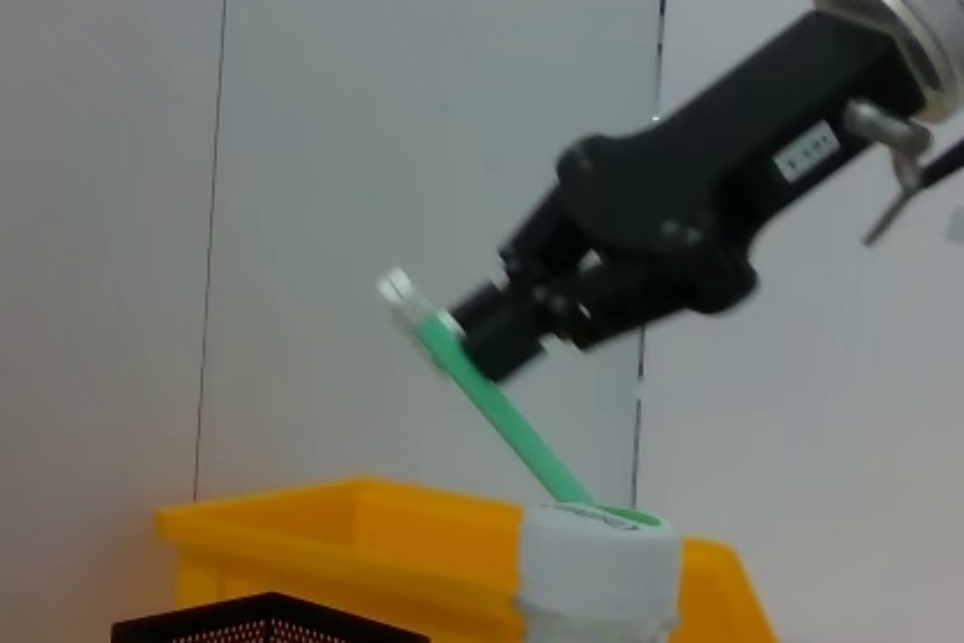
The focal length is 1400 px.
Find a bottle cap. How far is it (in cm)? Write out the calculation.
Position in the image: (596, 563)
Opposite edges: (520, 556), (681, 573)
Apparent span = √((681 − 520)² + (573 − 556)²) = 162 px
Real span ≈ 3.1 cm
Depth = focal length × real span / apparent span = 1400 × 3.1 / 162 = 26.8 cm
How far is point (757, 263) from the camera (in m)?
0.90
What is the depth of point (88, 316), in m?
0.56
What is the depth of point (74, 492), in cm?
56.0
